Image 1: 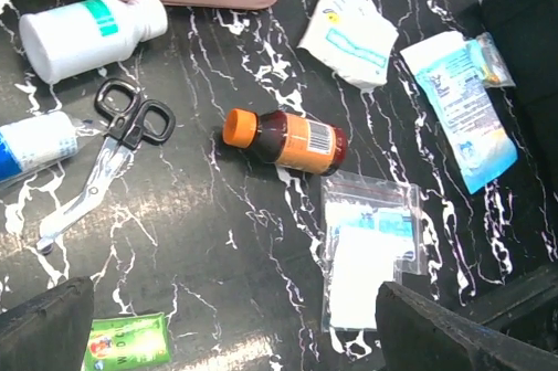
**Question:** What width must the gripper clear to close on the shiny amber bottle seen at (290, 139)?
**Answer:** 1.7 in.

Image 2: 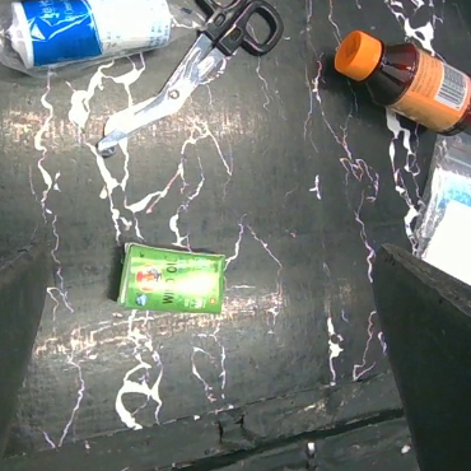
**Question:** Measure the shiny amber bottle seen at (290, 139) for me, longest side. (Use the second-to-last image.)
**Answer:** 4.1 in.

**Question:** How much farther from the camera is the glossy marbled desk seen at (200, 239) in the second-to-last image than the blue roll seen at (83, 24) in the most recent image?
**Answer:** 3.7 in.

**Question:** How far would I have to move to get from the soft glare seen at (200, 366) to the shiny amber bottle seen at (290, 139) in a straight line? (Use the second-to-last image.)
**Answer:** 7.4 in.

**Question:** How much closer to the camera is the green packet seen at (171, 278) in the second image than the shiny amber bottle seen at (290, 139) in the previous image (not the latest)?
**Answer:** 2.9 in.

